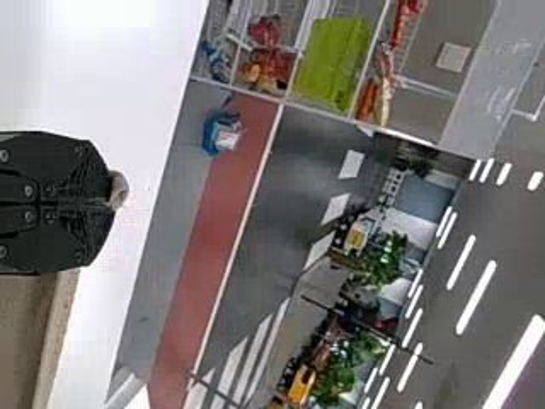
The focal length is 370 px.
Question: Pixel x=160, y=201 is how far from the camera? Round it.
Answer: 2.16 meters

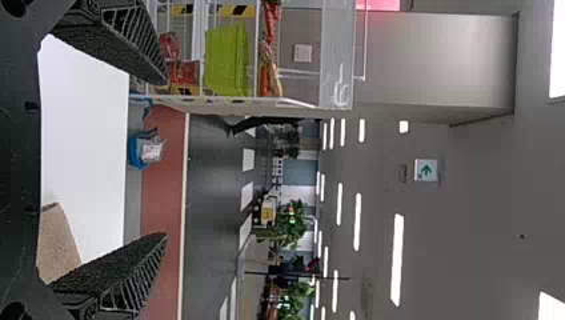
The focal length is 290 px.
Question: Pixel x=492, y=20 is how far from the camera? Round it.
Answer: 2.08 meters

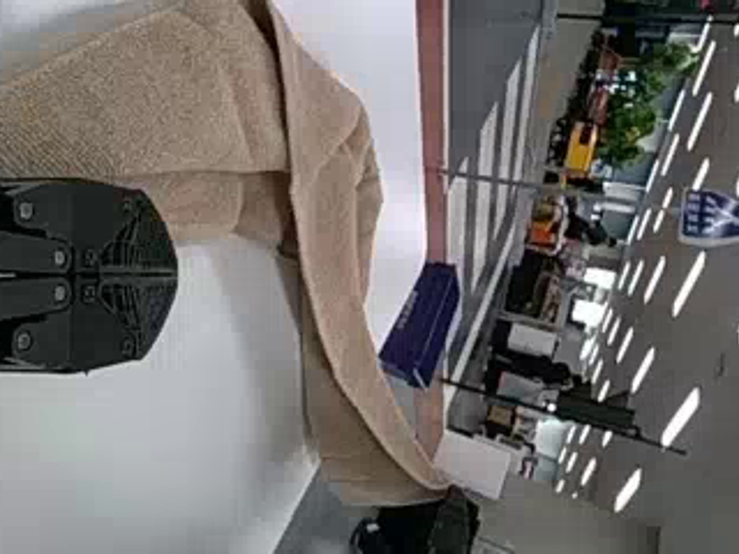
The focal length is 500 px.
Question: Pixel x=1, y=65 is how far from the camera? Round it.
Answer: 0.21 meters

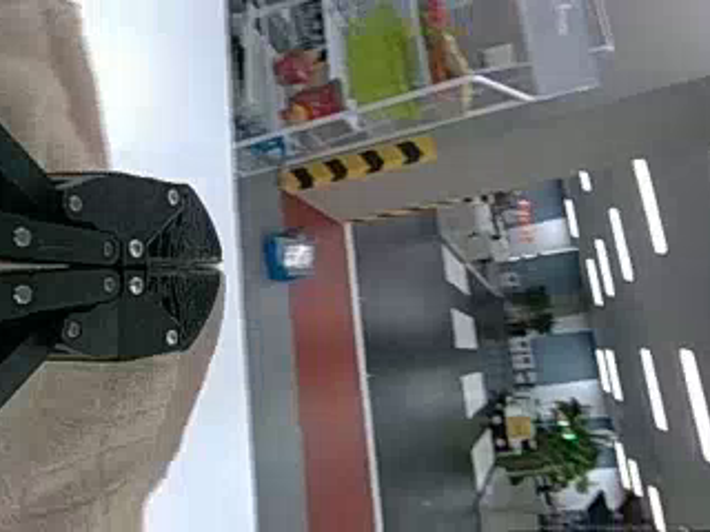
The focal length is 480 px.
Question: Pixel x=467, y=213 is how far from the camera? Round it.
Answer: 7.36 meters

